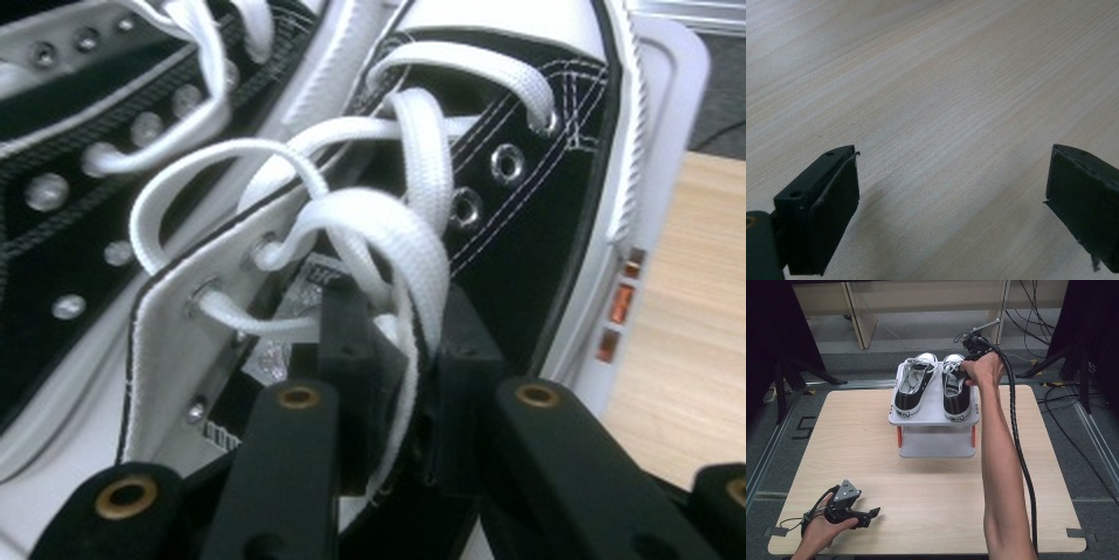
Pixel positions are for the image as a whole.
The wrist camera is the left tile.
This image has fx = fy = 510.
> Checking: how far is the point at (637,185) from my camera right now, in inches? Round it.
about 6 in
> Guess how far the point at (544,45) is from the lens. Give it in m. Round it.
about 0.15 m
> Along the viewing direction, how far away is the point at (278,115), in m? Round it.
about 0.17 m
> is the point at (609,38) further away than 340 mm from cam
no
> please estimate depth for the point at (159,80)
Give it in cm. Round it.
about 14 cm
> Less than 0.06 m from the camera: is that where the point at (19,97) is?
no
